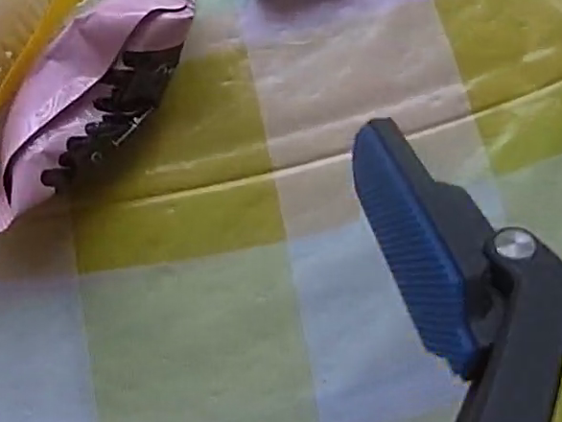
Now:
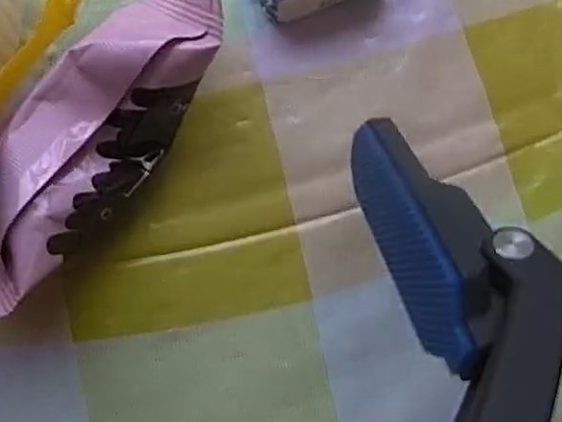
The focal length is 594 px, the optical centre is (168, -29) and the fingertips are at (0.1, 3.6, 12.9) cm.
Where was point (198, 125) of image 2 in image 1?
[188, 85]
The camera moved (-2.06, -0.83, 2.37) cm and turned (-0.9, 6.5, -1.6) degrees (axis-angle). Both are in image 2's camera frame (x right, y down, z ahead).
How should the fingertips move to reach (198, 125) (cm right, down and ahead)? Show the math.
Same point in image 1: (188, 85)
Lens distortion: small
Corrected for the turn = (188, 85) rotated by (0.9, -6.5, 1.6) degrees = (117, 75)
Shift in x = 117 − 198 = -81 px
Pixels from centre = 117 − 168 = -51 px
Depth = (focal length × move right − pixels from centre × move ahead) / shift = (594 × (-2.06) − (-51) × 2.37) / (-81) = (-1223.64 − (-120.87)) / (-81) = -1102.77 / (-81) = 13.6 cm
Right of the camera = (x − centre x) × depth / focal length = (198 − 168) × 13.6 / 594 = 0.7 cm
Down from the camera = (y − centre y) × depth / focal length = (125 − (-29)) × 13.6 / 594 = 3.5 cm
Offset = (right, down, depth) − fingertips = (0.7, 3.5, 13.6) − (0.1, 3.6, 12.9) = (0.6, -0.1, 0.7) cm
Between the fingers? maybe
